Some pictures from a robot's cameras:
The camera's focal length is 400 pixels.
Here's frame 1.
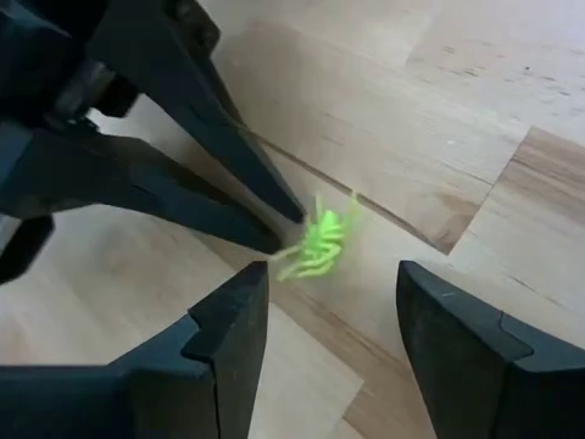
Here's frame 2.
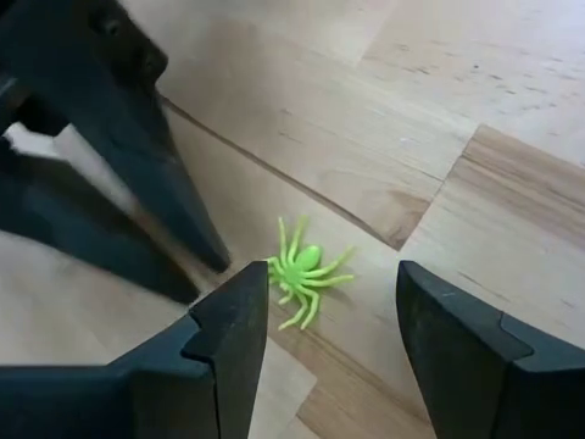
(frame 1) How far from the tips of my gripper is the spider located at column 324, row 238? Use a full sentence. The Euclidean distance from the gripper fingertips to the spider located at column 324, row 238 is 1 inch.
